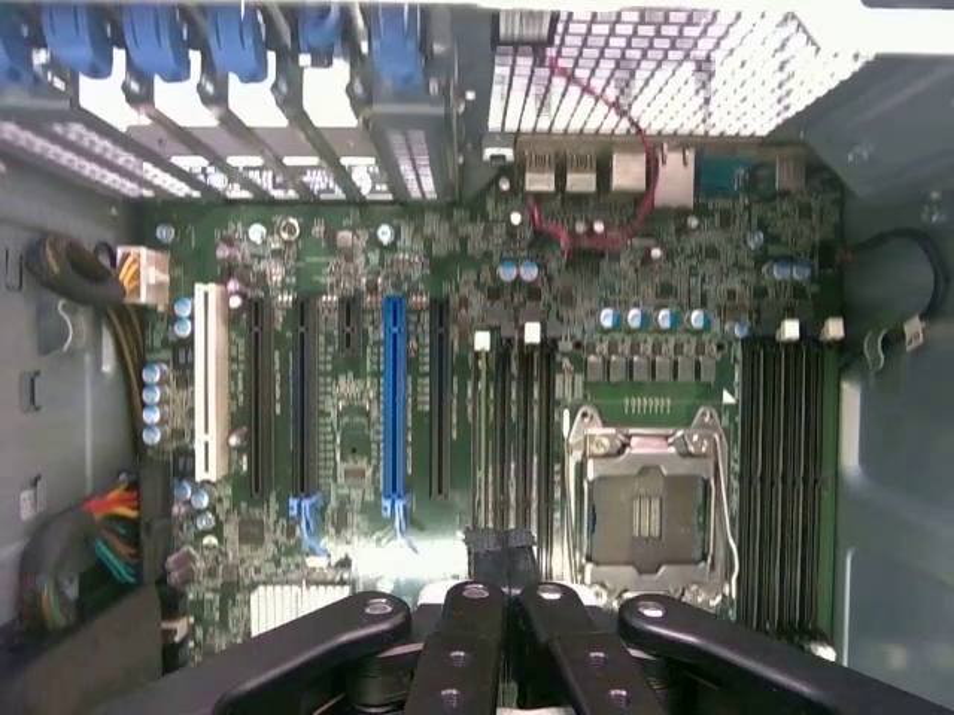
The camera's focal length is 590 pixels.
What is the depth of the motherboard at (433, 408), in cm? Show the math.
Actual size: about 27.9 cm
Endpoints: (143, 432), (746, 383)
Apparent size = sqrt((746 - 143)^2 + (432 - 383)^2) = 605 px
Distance from the camera = focal length * actual size / apparent size = 590 * 27.9 / 605 = 27.2 cm
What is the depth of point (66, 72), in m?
0.157
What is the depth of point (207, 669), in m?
0.081
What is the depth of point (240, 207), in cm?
27.0
